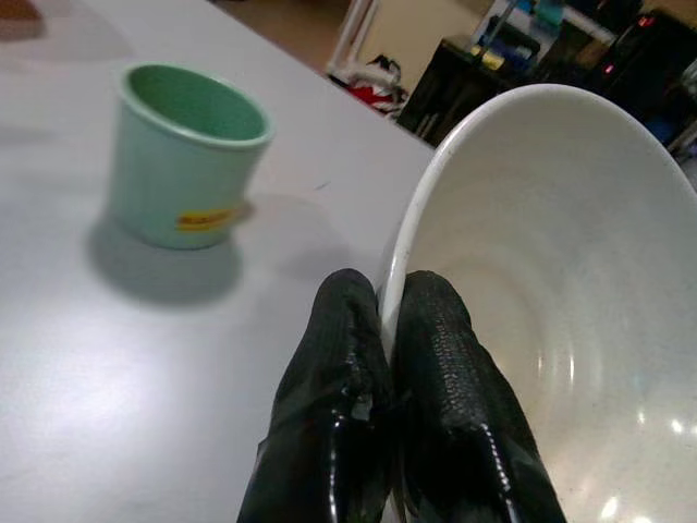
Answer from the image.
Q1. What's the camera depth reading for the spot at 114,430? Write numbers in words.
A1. nineteen centimetres

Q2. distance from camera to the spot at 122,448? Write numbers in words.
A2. nineteen centimetres

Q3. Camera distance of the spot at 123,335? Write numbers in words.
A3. twenty-two centimetres

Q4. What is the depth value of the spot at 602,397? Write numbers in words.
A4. sixteen centimetres

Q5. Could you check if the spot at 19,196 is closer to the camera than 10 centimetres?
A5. no

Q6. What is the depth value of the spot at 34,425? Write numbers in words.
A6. eighteen centimetres

